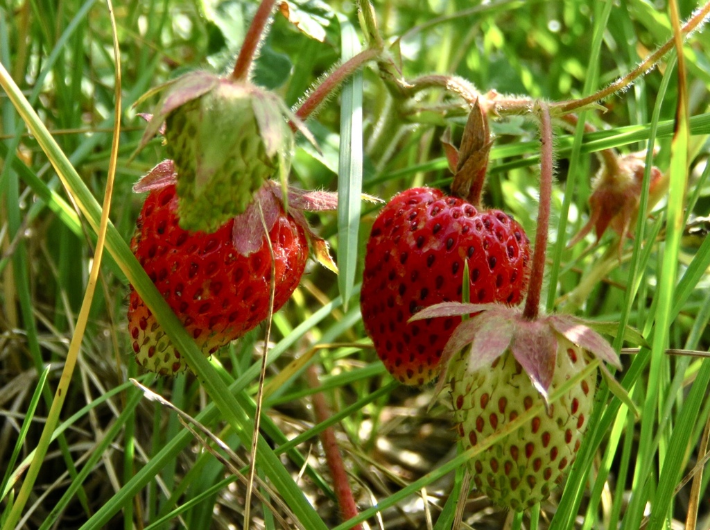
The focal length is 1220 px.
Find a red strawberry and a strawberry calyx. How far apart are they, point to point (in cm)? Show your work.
Red strawberry: at (435, 274), depth ≈ 12.7 cm
Strawberry calyx: at (516, 339), depth ≈ 11.3 cm
Offset in the image plane ≈ 0.9 cm
Depth offset = 12.7 - 11.3 = 1.4 cm
Total distance = sqrt(offset in the image plane^2 + depth offset^2) = sqrt(0.9^2 + 1.4^2) = 1.7 cm
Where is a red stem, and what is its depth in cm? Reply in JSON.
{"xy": [541, 214], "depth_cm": 11.9}
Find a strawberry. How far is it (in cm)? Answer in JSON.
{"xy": [514, 387], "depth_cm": 11.2}
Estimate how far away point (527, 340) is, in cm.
11.3
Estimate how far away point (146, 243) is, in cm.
12.0
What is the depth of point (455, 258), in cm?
12.7
